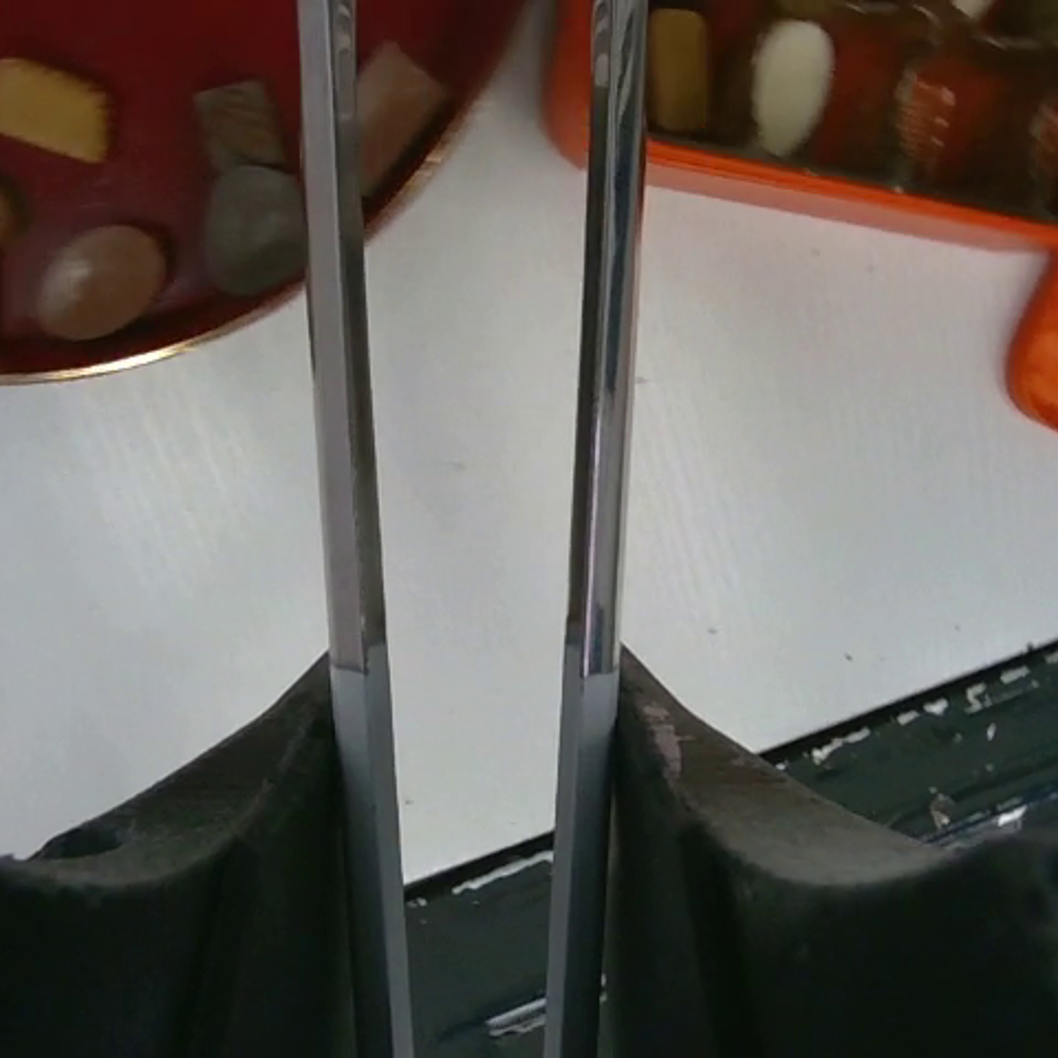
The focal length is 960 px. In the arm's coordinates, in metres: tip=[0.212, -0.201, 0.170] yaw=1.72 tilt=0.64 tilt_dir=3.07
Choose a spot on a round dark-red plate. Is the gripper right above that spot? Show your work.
Round dark-red plate: pixel (162, 49)
Going straight down, the gripper lands at: (400, 462)
Gap right in the image ≈ -0.061 m
Gap up in the image ≈ 0.116 m
Image right, in the arm's axes = (cos(yaw), sin(yaw)) = (cos(1.72), sin(1.72)) = (-0.149, 0.989)
Image up, in the arm's axes = (-sin(yaw), cos(yaw)) = (-0.989, -0.149)
Move = gap right × image right + gap up × image up = -0.061 × (-0.149, 0.989) + 0.116 × (-0.989, -0.149) = (-0.106, -0.078) m
Target = tip + move = (0.212, -0.201) + (-0.106, -0.078) = (0.106, -0.279) m
Distance to move = √((-0.106)² + (-0.078)²) = 0.132 m
Lined up (within 0.02 m)? 0.132 ≥ 0.02, so no
